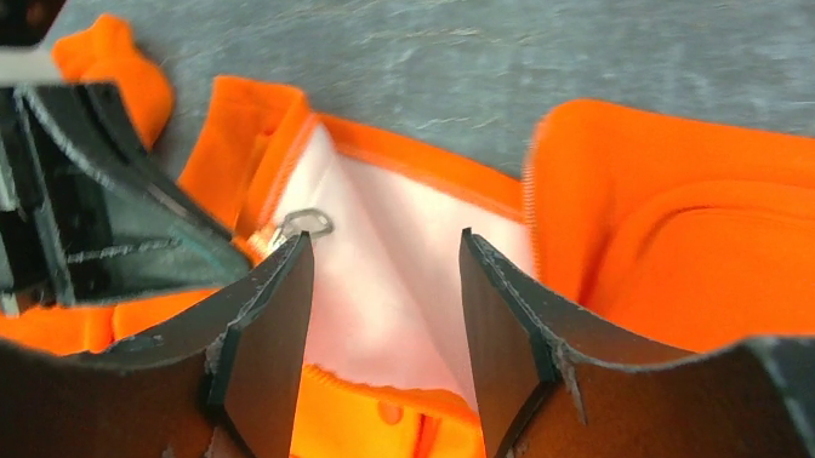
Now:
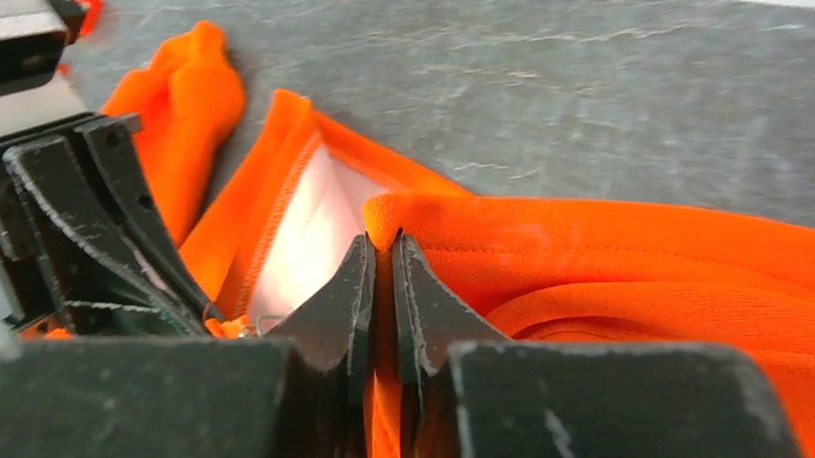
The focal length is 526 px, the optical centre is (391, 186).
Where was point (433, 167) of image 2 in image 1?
[395, 130]
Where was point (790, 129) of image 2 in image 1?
[701, 51]
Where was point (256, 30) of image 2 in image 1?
[164, 19]
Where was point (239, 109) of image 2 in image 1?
[169, 103]
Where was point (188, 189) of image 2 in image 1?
hidden
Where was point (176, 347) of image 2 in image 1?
on the gripper
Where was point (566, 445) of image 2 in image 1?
on the gripper
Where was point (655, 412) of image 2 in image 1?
on the gripper
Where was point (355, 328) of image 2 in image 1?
on the gripper
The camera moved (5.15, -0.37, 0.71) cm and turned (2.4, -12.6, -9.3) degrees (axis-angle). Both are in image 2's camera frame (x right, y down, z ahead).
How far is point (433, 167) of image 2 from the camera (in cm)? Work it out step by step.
Same point in image 1: (395, 130)
Lens distortion: small
Corrected for the turn = (395, 130) rotated by (-2.4, 12.6, 9.3) degrees = (520, 162)
Disparity in x = 520 - 433 = 87 px
Pixels from centre = 520 - 391 = 129 px
Depth = (focal length * move right - pixels from centre * move ahead) / disparity = (526 * 5.15 - 129 * 0.71) / 87 = (2708.9 - 91.59) / 87 = 2617.31 / 87 = 30.1 cm
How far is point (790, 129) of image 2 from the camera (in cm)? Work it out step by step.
Same point in image 1: (701, 51)
Lens distortion: small
Corrected for the turn = (701, 51) rotated by (-2.4, 12.6, 9.3) degrees = (900, 123)
Disparity in x = 900 - 790 = 110 px
Pixels from centre = 900 - 391 = 509 px
Depth = (focal length * move right - pixels from centre * move ahead) / disparity = (526 * 5.15 - 509 * 0.71) / 110 = (2708.9 - 361.39) / 110 = 2347.51 / 110 = 21.3 cm
